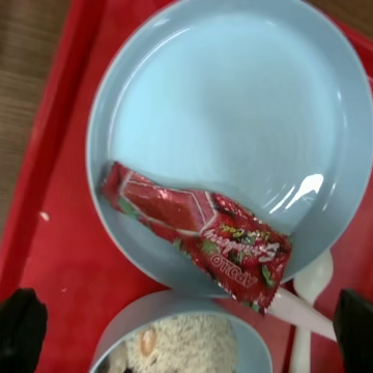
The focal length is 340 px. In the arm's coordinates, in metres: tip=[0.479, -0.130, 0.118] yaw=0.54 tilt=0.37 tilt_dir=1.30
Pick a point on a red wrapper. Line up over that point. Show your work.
Red wrapper: pixel (200, 233)
Spot straight below the gripper: (139, 209)
Gap right in the image ≈ 0.036 m
Gap up in the image ≈ -0.016 m
Image right, in the arm's axes = (cos(yaw), sin(yaw)) = (cos(0.54), sin(0.54)) = (0.858, 0.514)
Image up, in the arm's axes = (-sin(yaw), cos(yaw)) = (-0.514, 0.858)
Move = gap right · image right + gap up · image up = 0.036 · (0.858, 0.514) + (-0.016) · (-0.514, 0.858) = (0.039, 0.005) m
Target = tip + move = (0.479, -0.130) + (0.039, 0.005) = (0.518, -0.125) m
Length of the move = √(0.039² + 0.005²) = 0.039 m
Lined up before the move (within 0.02 m)? 0.039 ≥ 0.02, so no
